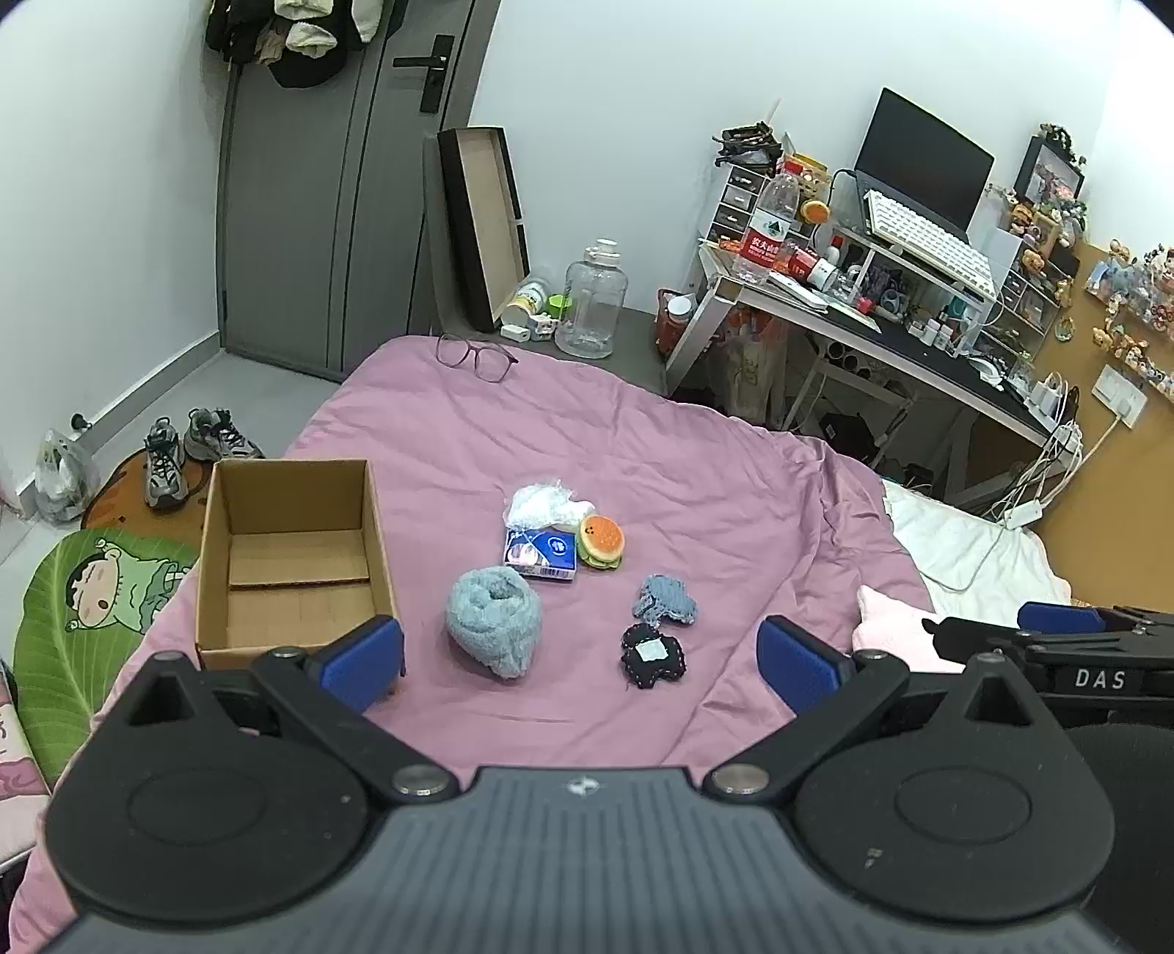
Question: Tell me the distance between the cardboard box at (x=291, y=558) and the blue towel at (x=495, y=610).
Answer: About 21.8 cm

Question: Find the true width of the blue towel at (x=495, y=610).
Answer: About 8.2 cm

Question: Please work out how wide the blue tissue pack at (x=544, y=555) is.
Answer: About 7.4 cm

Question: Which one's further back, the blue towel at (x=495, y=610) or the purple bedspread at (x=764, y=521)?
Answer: The purple bedspread

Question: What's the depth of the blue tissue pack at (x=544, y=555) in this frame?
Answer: About 55.6 cm

